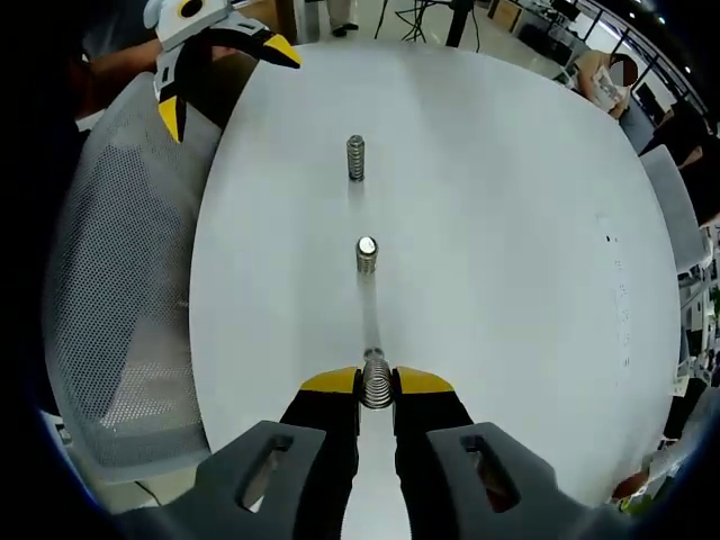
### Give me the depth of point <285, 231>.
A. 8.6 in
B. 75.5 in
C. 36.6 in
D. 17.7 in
A

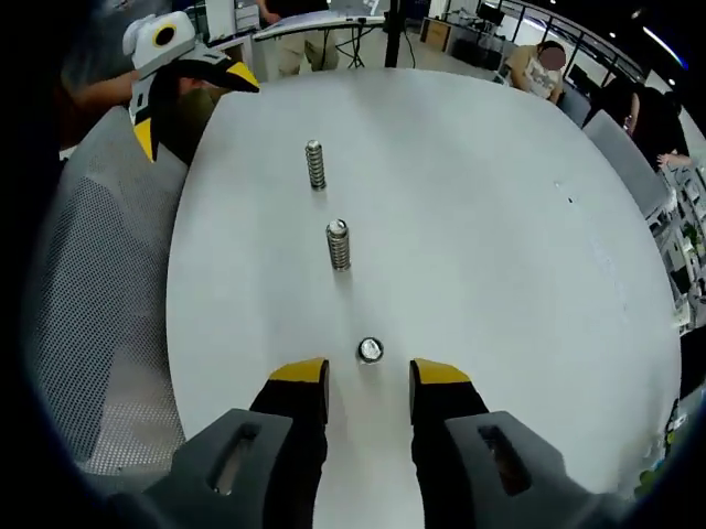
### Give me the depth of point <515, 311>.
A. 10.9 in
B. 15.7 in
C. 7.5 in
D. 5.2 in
C

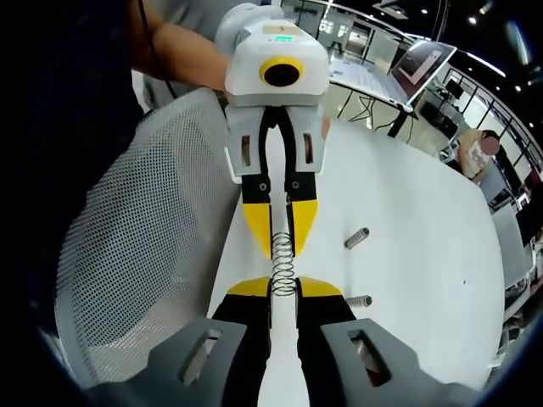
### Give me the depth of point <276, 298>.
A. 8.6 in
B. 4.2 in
A

